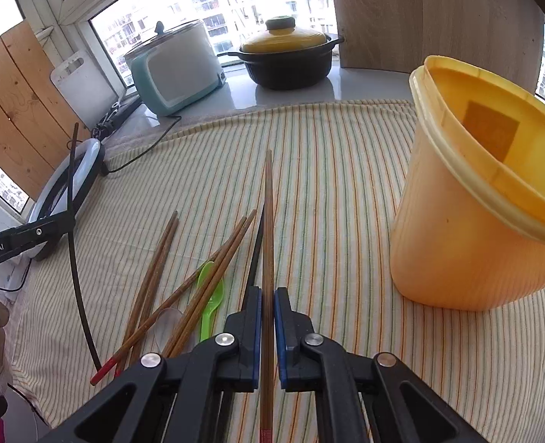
How far is the point at [247, 282] from where the picture was taken? Tell me briefly. Answer: Around 0.185 m.
For this image, determine the depth of the point at [223, 310]. Tell me briefly. Answer: Approximately 0.179 m.
How much distance separates the camera from the point at [363, 154]? Tell me briefly. Answer: I'd estimate 0.240 m.
between the point at [382, 289] and the point at [415, 173] which is further from camera
Tell me briefly. Answer: The point at [382, 289] is the more distant one.
Give me the depth of the point at [200, 99]. Tell me briefly. Answer: About 0.399 m from the camera.
Say the depth of the point at [190, 250]. Tell me briefly. Answer: Depth: 0.214 m.
